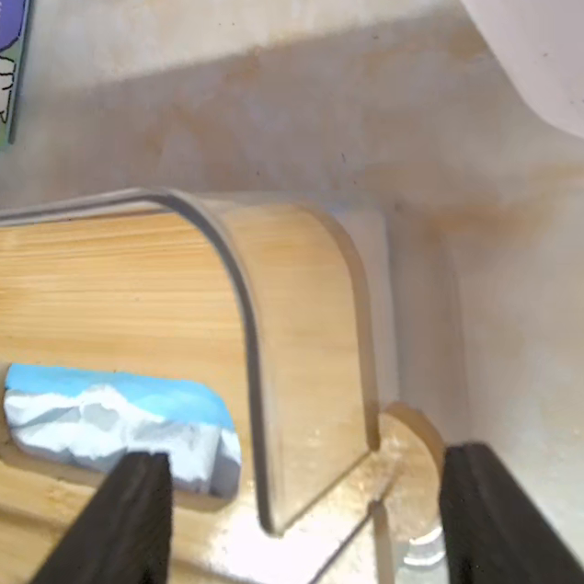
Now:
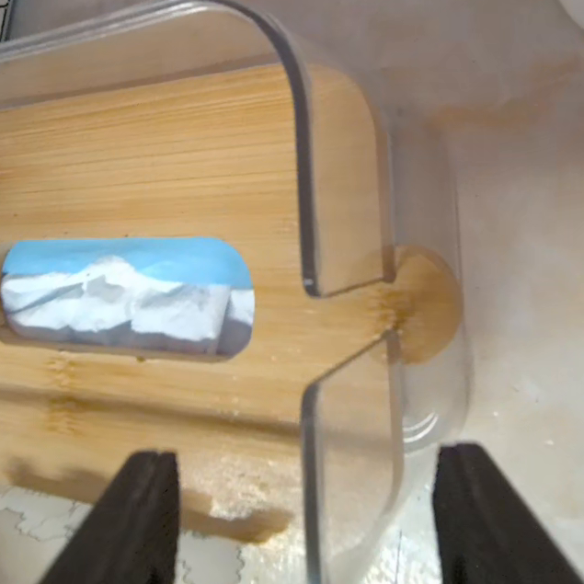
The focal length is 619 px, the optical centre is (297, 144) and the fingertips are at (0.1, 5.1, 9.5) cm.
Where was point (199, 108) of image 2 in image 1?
[178, 246]
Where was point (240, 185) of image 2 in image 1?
[220, 331]
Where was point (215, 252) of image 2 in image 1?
[201, 394]
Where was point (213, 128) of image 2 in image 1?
[192, 268]
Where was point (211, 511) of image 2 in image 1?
out of view
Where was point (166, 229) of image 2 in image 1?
[152, 367]
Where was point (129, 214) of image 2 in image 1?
[117, 349]
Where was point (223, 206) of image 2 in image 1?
[205, 351]
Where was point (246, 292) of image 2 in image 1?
[234, 437]
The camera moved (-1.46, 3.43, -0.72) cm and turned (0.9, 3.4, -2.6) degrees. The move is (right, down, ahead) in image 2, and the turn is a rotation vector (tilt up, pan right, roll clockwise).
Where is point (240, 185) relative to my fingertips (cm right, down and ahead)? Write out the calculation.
Match in image 1: (220, 331)
Lens distortion: small
Without the rotation = (220, 331) rotated by (-0.9, -3.4, 2.6) degrees = (173, 339)
Disparity in y = 339 − 185 = 154 px
Pixels from centre = 339 − 144 = 195 px
Depth = (focal length × move down − pixels from centre × move ahead) ÷ disparity = (619 × 3.43 − 195 × (-0.72)) ÷ 154 = (2123.17 − (-140.4)) ÷ 154 = 2263.57 ÷ 154 = 14.7 cm
Right of the camera = (x − centre x) × depth ÷ focal length = (240 − 297) × 14.7 ÷ 619 = -1.4 cm
Down from the camera = (y − centre y) × depth ÷ focal length = (185 − 144) × 14.7 ÷ 619 = 1.0 cm
Offset = (right, down, depth) − fingertips = (-1.4, 1.0, 14.7) − (0.1, 5.1, 9.5) = (-1.5, -4.1, 5.2) cm
Between the fingers? no
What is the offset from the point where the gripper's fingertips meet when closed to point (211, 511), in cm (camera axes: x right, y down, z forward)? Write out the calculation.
Match in image 1: out of view, so can't triangulate
Estimated depth ≈ 15.6 cm
Right of the camera ≈ -2.2 cm
Down from the camera ≈ 8.7 cm
Offset = (right, down, depth) − fingertips = (-2.2, 8.7, 15.6) − (0.1, 5.1, 9.5) = (-2.3, 3.6, 6.1) cm
Between the fingers? no
